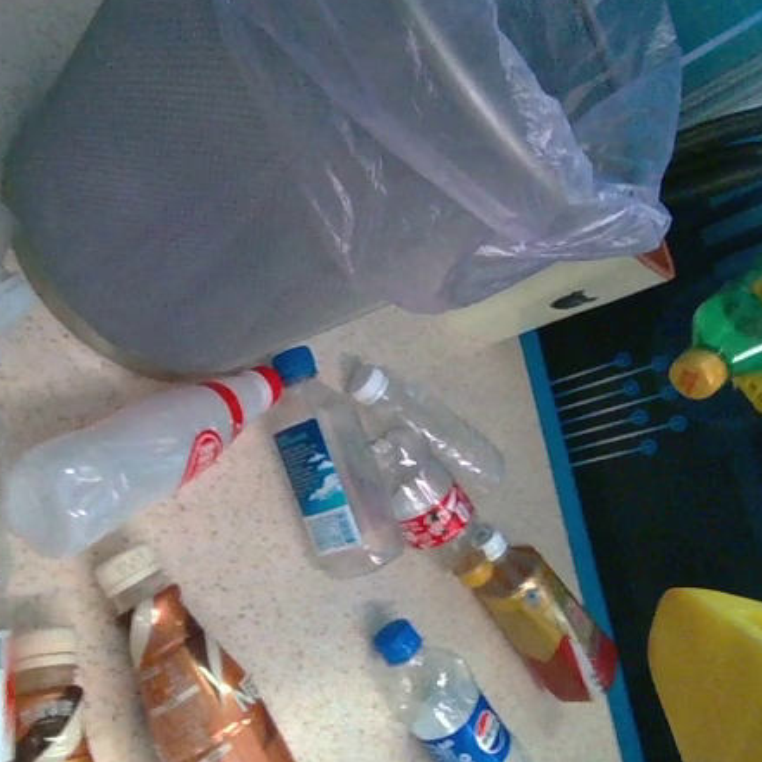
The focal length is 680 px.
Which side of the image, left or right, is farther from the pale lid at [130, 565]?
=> right
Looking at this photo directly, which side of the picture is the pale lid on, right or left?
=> left
